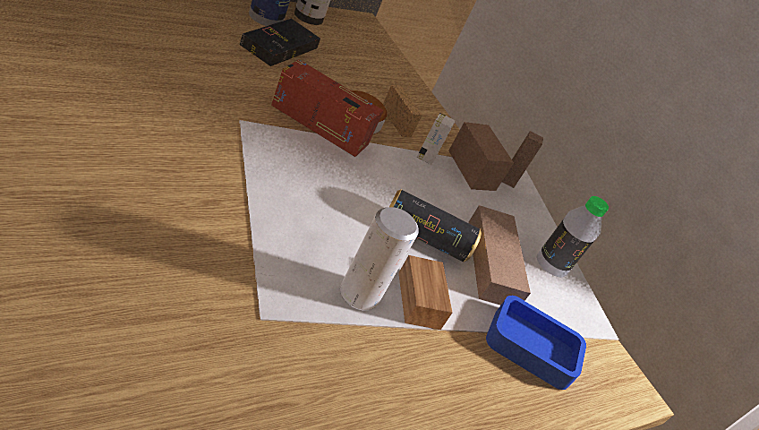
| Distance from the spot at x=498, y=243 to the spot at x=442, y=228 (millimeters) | 94 mm |
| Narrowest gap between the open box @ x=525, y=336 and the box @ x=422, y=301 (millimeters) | 65 mm |
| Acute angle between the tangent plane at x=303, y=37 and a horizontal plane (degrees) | 0° |
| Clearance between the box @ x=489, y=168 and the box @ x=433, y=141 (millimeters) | 36 mm |
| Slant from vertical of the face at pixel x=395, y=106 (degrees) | 0° |
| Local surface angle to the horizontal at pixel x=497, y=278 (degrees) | 1° |
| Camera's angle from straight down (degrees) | 52° |
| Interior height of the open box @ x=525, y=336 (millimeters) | 22 mm |
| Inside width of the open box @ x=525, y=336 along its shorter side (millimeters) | 68 mm |
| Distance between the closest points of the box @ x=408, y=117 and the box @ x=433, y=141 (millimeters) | 36 mm |
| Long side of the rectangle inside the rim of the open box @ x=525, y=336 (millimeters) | 106 mm |
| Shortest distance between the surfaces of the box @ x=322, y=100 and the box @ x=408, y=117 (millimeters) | 85 mm |
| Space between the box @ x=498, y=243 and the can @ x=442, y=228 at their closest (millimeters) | 6 mm |
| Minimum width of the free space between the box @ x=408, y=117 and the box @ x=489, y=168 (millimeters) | 70 mm |
